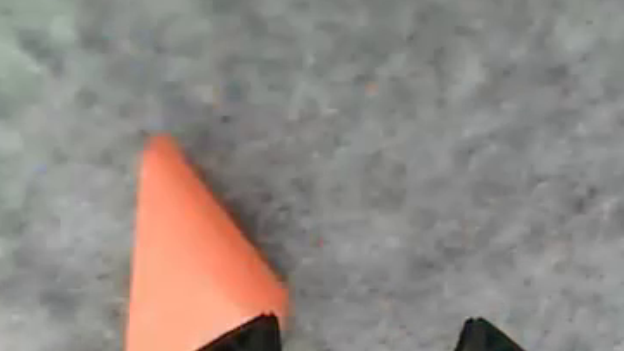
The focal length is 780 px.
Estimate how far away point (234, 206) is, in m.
0.129
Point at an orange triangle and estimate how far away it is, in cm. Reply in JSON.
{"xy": [187, 272], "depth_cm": 12.9}
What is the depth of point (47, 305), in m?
0.139
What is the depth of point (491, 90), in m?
0.118
